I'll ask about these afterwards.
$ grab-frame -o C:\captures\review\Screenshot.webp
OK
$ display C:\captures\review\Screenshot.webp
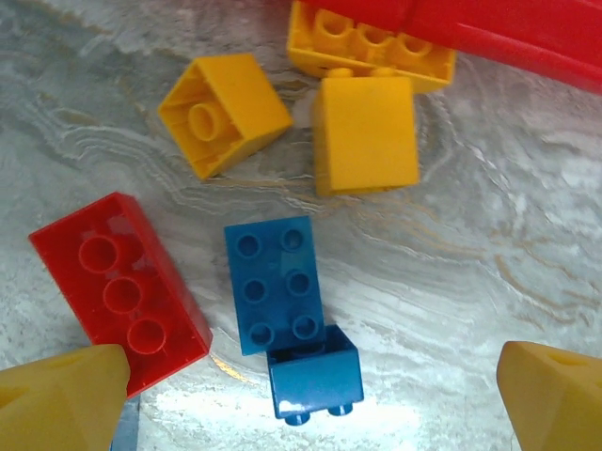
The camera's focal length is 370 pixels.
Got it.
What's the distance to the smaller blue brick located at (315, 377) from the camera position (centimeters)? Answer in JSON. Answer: {"answer_cm": 12.5}
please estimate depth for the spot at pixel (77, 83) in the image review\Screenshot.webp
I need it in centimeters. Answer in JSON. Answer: {"answer_cm": 14.2}
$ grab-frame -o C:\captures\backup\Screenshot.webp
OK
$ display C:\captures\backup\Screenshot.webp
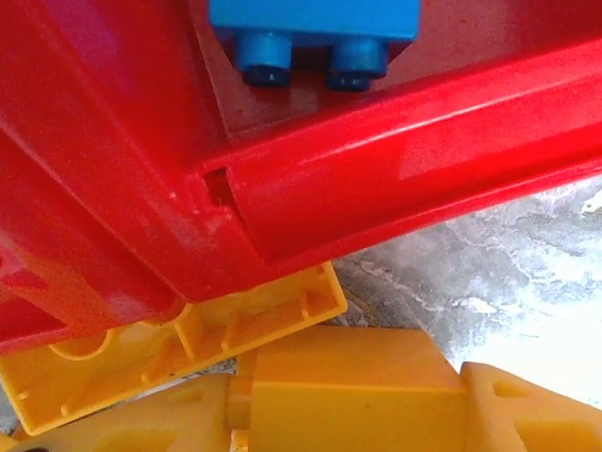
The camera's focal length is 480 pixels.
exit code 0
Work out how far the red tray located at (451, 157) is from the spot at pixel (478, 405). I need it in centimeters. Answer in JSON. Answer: {"answer_cm": 4.0}
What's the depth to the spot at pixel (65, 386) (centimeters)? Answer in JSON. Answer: {"answer_cm": 9.3}
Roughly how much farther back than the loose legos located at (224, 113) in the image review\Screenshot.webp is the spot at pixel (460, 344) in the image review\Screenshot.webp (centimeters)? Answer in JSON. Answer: {"answer_cm": 4.0}
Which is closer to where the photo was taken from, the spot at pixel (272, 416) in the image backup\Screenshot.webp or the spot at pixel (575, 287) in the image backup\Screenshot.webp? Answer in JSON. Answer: {"answer": "spot at pixel (272, 416) in the image backup\\Screenshot.webp"}
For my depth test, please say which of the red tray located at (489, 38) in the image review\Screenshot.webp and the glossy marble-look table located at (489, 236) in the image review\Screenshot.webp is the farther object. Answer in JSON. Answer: {"answer": "glossy marble-look table"}
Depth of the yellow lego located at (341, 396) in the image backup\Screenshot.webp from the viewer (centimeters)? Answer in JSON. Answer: {"answer_cm": 7.8}
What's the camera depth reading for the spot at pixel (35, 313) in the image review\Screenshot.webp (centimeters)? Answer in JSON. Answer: {"answer_cm": 14.0}
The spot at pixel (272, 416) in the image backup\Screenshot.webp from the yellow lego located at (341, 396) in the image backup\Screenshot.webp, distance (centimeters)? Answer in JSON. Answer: {"answer_cm": 1.2}
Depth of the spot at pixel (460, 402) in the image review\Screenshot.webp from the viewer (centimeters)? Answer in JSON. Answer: {"answer_cm": 16.8}
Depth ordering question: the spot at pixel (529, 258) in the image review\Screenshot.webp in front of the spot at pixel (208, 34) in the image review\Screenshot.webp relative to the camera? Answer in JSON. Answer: {"answer": false}
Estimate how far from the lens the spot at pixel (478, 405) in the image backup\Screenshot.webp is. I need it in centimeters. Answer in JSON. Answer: {"answer_cm": 7.5}
